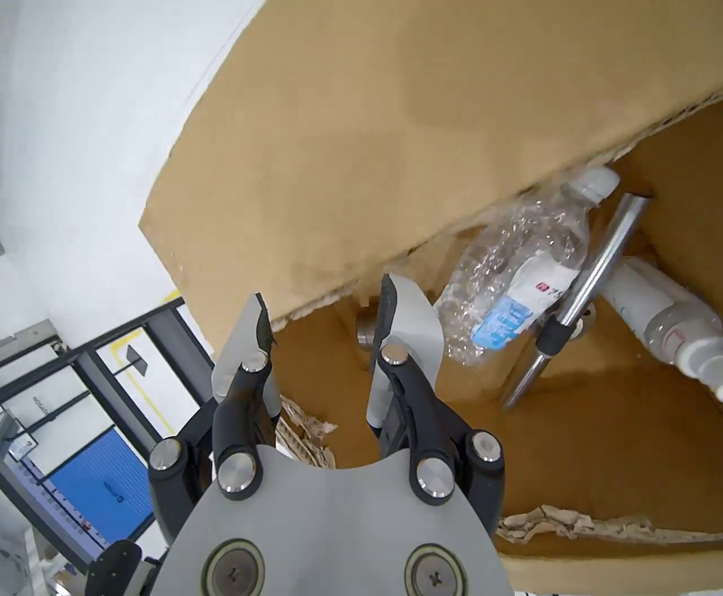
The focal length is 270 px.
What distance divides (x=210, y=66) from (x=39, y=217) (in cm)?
245.0

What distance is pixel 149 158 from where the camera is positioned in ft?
4.456

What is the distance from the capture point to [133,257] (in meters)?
1.869

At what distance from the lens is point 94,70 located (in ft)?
4.089

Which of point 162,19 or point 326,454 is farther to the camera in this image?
point 162,19

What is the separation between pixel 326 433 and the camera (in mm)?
269

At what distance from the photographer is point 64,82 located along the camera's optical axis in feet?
4.533

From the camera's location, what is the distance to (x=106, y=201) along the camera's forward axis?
5.639 ft

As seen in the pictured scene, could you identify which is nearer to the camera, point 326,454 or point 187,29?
point 326,454

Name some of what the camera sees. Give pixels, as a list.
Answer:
- white bottle (649, 305)

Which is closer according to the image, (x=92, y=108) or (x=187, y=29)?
(x=187, y=29)

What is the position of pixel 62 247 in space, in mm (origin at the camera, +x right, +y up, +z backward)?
(-2350, 404, -2261)

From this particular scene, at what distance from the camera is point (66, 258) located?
2301mm

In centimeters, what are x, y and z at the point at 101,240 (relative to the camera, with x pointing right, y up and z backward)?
(-171.4, 39.0, -195.2)

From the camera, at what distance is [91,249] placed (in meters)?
2.061

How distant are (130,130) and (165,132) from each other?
0.276 metres

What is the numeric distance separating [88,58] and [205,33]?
838 mm

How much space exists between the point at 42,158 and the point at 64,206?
360 millimetres
